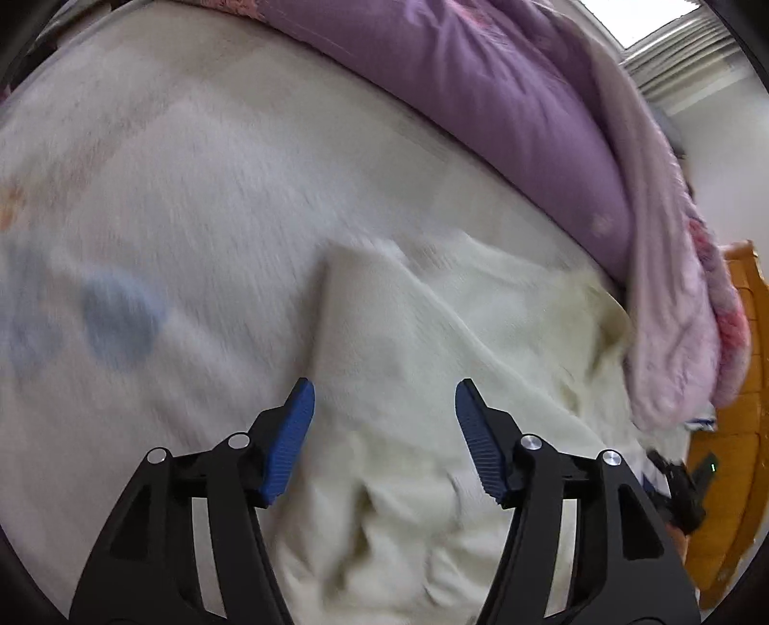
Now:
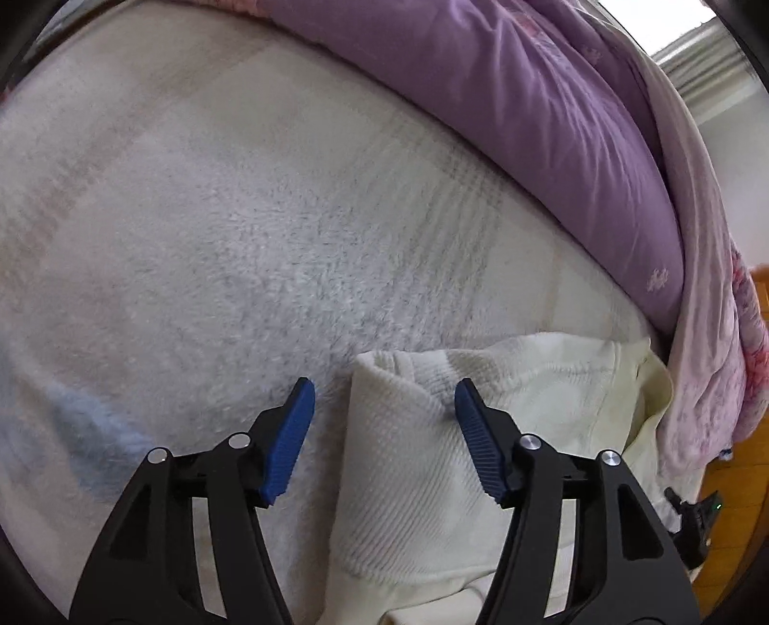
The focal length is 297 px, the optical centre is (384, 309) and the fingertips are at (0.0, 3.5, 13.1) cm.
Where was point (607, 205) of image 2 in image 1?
[541, 158]
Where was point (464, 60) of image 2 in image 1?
[415, 50]
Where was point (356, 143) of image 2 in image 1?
[333, 112]
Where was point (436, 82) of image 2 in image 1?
[394, 68]
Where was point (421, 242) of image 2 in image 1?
[380, 177]
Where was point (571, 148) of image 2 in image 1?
[504, 113]
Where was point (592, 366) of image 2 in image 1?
[538, 283]
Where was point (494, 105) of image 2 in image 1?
[438, 83]
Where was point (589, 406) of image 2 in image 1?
[536, 317]
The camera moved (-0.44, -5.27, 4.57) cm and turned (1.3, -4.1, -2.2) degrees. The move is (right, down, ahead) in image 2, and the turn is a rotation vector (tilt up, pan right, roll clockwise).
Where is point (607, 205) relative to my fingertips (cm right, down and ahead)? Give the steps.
In image 1: (541, 158)
Lens distortion: too large to triangulate
Depth ~ 18.4 cm
Right of the camera ~ 18.7 cm
Down from the camera ~ -8.8 cm
Offset = (right, down, depth) - fingertips = (18.7, -8.8, 18.4) - (0.0, 3.5, 13.1) = (18.7, -12.3, 5.3) cm
Between the fingers? no
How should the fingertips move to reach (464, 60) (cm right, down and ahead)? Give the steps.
In image 1: (415, 50)
Lens distortion: too large to triangulate
Depth ~ 14.2 cm
Right of the camera ~ 5.4 cm
Down from the camera ~ -16.9 cm
Offset = (right, down, depth) - fingertips = (5.4, -16.9, 14.2) - (0.0, 3.5, 13.1) = (5.4, -20.4, 1.1) cm
Between the fingers? no
